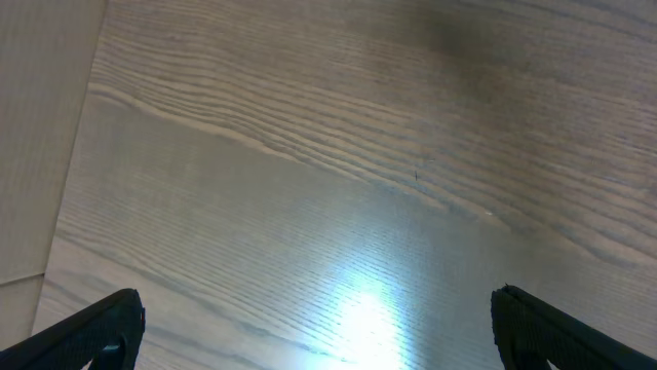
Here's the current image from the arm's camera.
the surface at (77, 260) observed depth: 0.42 m
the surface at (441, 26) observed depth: 0.32 m
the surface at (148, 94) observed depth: 0.39 m
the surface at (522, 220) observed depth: 0.31 m
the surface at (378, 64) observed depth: 0.34 m
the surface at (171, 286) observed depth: 0.39 m
